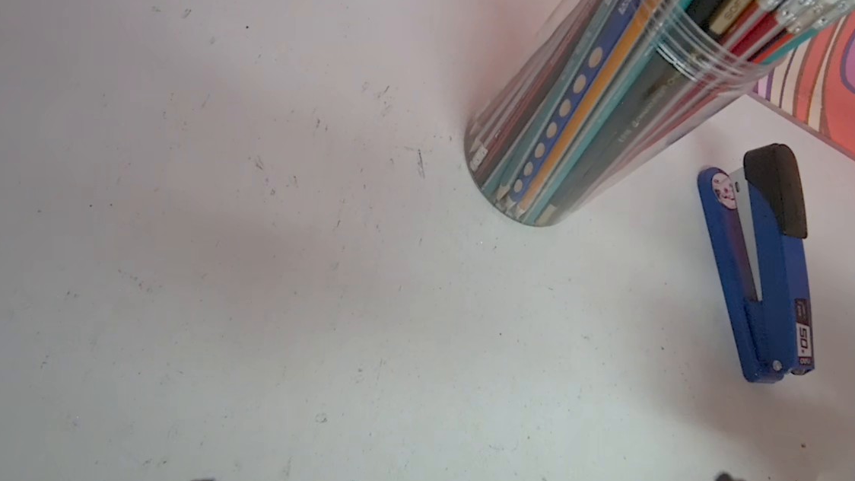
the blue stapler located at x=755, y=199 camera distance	35.4 cm
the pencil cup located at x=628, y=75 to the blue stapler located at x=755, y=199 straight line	20.3 cm
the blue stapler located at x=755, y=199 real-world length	13.7 cm
